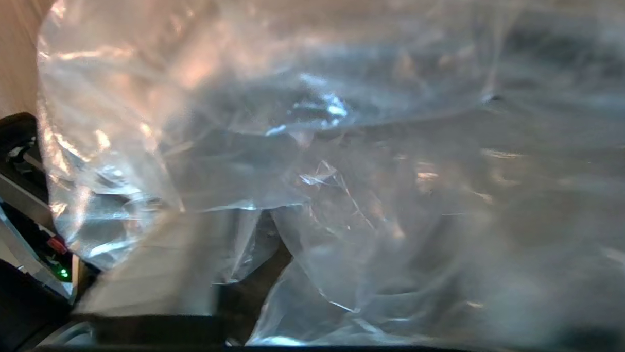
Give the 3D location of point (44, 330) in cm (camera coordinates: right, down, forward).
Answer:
(-34.0, 19.6, 41.4)

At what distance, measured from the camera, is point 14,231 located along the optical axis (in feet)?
1.80

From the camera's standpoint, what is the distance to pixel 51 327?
16.59 inches

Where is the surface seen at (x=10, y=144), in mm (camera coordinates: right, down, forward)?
(-376, -40, 408)

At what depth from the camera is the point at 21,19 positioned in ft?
1.97

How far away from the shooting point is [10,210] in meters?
0.51

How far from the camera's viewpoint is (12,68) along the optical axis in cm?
74.6

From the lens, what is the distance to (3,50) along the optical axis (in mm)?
712

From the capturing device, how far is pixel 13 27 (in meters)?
0.63

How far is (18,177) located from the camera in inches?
14.95
